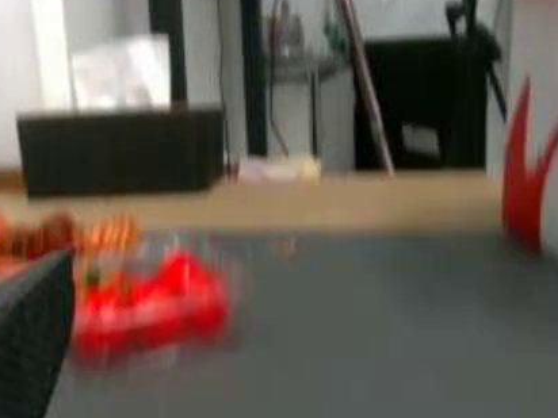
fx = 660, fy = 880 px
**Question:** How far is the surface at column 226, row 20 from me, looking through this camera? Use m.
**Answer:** Around 1.335 meters

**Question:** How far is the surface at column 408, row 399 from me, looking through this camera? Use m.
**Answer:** Around 0.308 meters

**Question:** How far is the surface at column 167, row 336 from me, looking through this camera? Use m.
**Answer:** Around 0.372 meters

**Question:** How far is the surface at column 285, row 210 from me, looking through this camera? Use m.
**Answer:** Around 0.671 meters

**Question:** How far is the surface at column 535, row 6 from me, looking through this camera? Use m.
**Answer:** Around 0.437 meters

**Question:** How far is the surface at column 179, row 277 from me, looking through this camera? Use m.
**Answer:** Around 0.407 meters

